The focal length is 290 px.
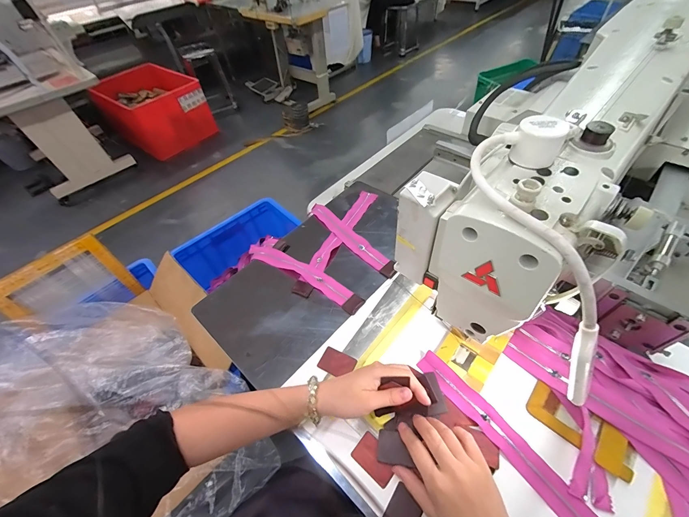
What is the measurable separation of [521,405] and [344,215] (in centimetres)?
44.9

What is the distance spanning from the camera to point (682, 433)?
13.53 inches

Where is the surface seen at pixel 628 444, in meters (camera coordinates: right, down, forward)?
(0.334, 0.219, 0.346)

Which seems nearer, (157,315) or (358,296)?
(358,296)

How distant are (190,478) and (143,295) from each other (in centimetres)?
49.4

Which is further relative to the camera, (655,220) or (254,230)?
(254,230)

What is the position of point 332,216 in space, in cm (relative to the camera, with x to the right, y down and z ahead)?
(-2.5, -9.2, 64.0)

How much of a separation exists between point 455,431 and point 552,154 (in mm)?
316

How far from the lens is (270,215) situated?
104.6 centimetres

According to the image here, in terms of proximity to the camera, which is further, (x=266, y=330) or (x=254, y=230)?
(x=254, y=230)

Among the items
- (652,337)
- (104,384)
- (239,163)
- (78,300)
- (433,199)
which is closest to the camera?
(433,199)

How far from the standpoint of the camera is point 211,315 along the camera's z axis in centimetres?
51.6

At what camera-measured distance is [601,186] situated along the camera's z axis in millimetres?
260

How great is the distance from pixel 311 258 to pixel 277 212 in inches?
21.03

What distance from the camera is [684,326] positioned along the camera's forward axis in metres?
0.333

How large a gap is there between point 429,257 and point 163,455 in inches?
15.04

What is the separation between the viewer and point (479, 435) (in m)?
0.364

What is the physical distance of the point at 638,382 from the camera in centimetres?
35.9

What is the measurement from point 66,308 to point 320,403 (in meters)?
0.813

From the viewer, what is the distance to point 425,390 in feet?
1.193

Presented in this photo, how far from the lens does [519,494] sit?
331mm

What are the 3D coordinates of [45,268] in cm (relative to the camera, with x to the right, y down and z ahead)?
(-75.0, 2.6, 73.8)

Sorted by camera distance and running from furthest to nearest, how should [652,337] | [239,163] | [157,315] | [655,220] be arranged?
[239,163]
[157,315]
[655,220]
[652,337]
